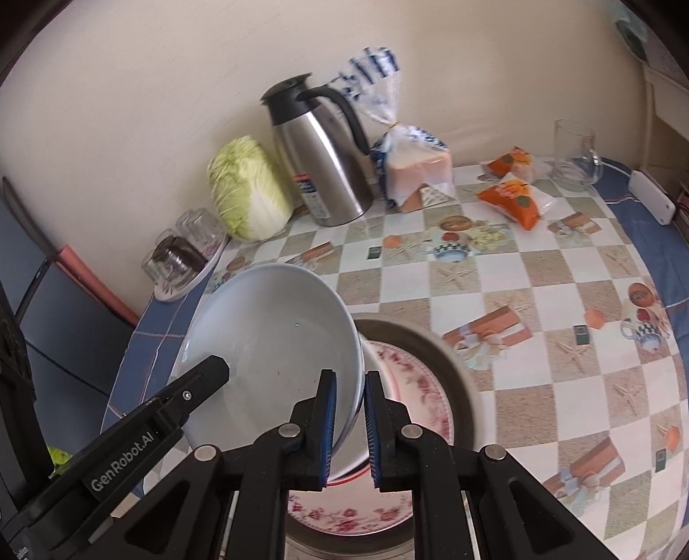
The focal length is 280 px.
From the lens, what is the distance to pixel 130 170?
0.590 m

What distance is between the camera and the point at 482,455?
0.058 m

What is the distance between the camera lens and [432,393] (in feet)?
0.681

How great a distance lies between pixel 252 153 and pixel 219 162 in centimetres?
6.3

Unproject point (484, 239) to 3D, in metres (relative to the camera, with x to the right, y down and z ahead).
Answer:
(0.201, -0.062, 0.356)

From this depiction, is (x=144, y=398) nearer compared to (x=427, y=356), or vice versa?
(x=427, y=356)

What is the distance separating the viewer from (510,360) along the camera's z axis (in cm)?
24.1

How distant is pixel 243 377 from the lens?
15.3cm

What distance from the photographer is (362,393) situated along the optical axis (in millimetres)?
105

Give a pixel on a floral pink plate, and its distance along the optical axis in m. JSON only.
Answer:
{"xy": [412, 393], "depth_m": 0.226}

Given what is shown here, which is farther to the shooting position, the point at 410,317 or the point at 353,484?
the point at 410,317

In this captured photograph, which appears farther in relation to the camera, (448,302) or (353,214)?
(353,214)

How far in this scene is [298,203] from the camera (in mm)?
581

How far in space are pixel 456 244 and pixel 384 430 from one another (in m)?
0.344

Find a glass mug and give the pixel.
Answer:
[573,157]

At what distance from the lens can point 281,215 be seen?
1.703 ft

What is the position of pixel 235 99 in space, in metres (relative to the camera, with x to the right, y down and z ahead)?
(-0.226, -0.388, 0.454)

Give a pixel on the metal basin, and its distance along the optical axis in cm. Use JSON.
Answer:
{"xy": [435, 348], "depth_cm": 22.4}

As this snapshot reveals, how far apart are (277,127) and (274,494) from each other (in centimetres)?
46.8

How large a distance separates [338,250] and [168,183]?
22.52 inches
